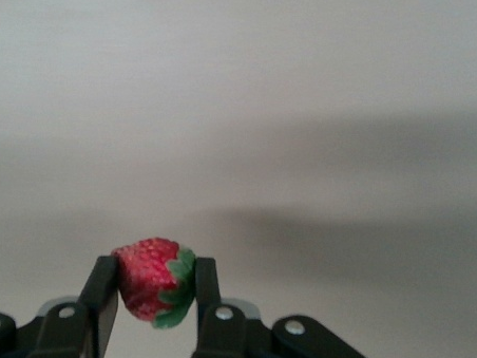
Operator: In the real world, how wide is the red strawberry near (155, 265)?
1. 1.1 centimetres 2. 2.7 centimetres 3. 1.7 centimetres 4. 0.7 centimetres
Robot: 2. 2.7 centimetres
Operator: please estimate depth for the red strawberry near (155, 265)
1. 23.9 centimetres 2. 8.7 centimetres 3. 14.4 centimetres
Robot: 3. 14.4 centimetres
